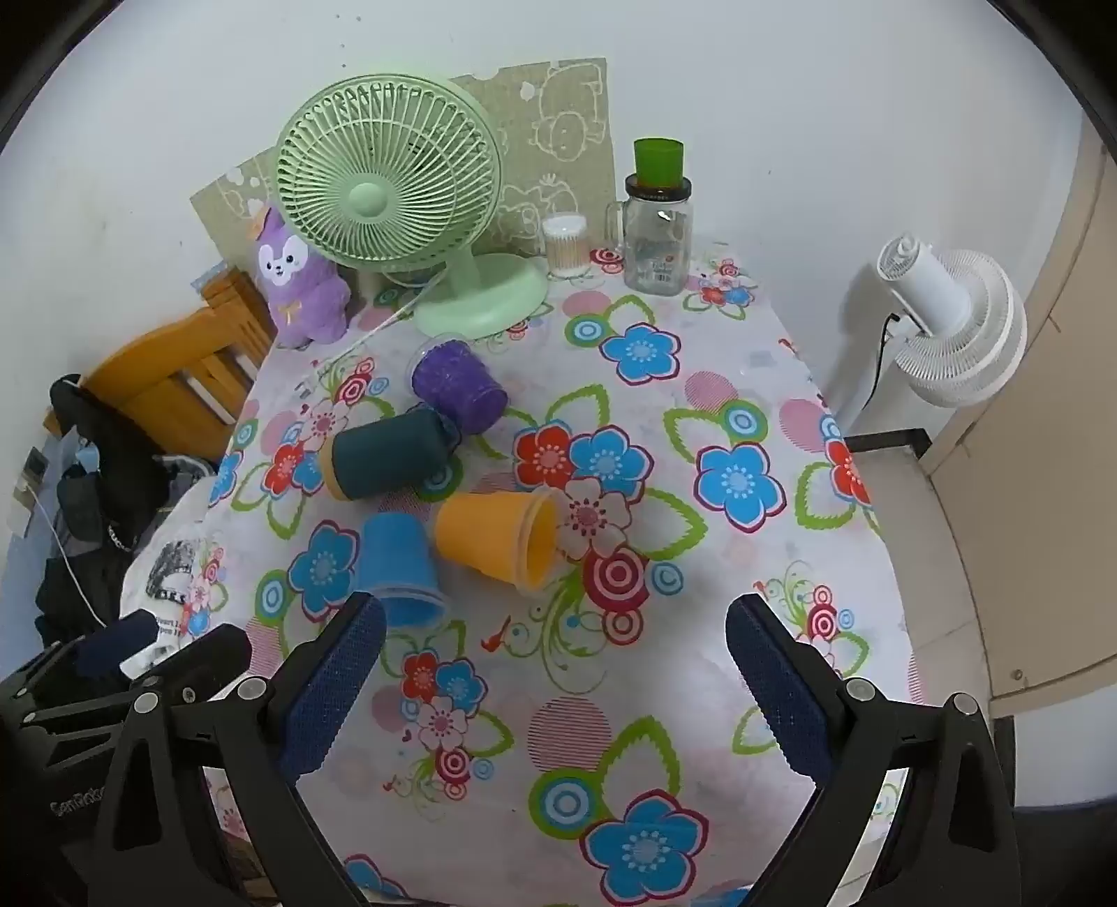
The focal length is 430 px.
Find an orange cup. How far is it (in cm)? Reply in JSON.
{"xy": [502, 534], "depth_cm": 27.3}
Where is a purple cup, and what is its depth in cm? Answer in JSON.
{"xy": [452, 379], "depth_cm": 36.3}
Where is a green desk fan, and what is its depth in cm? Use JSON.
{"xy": [385, 165], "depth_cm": 25.6}
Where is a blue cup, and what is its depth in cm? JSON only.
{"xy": [393, 565], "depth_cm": 27.3}
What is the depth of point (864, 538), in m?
0.294
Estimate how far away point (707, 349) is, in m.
0.421
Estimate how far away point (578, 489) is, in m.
0.356
